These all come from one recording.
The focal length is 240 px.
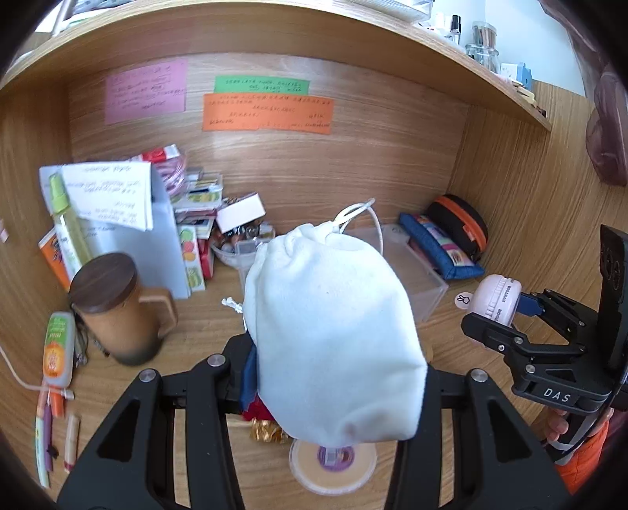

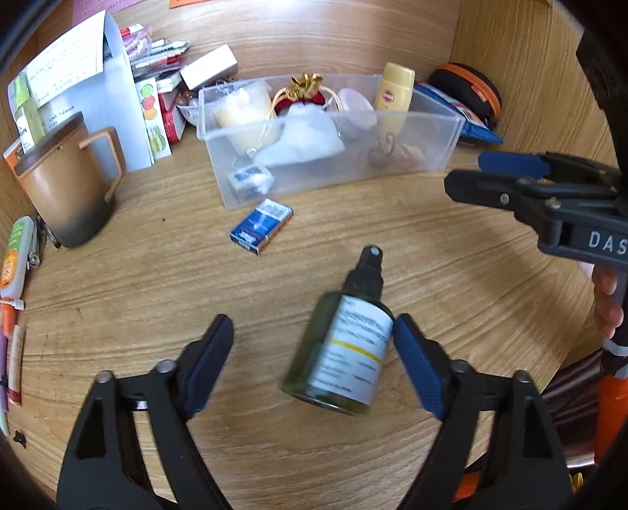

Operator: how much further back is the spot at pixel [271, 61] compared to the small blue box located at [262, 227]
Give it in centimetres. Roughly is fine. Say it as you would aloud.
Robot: twelve centimetres
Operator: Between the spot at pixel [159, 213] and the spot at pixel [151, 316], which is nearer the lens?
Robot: the spot at pixel [151, 316]
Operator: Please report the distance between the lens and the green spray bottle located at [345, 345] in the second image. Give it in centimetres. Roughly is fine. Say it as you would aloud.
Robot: nine centimetres
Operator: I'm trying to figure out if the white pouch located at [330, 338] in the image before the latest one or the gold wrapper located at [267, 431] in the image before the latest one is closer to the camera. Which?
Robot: the white pouch
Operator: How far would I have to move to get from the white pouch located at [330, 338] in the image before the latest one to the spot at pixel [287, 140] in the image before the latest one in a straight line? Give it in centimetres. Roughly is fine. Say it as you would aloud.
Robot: thirty-six centimetres
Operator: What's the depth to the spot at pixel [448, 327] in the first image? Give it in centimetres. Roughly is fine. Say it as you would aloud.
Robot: thirty-three centimetres
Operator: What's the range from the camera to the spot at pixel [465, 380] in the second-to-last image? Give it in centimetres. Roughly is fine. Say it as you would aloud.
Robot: seven centimetres
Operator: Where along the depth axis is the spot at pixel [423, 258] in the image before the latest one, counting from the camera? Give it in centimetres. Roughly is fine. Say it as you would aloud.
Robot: forty-five centimetres
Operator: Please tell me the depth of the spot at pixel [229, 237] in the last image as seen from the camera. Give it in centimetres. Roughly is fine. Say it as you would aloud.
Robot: seventeen centimetres
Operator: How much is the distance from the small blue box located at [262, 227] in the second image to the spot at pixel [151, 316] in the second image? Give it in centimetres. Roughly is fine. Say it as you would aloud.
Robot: ten centimetres
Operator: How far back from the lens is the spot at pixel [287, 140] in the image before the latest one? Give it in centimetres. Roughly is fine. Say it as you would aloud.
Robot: thirty-six centimetres
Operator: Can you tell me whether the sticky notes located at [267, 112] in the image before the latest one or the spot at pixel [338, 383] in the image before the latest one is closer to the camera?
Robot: the spot at pixel [338, 383] in the image before the latest one
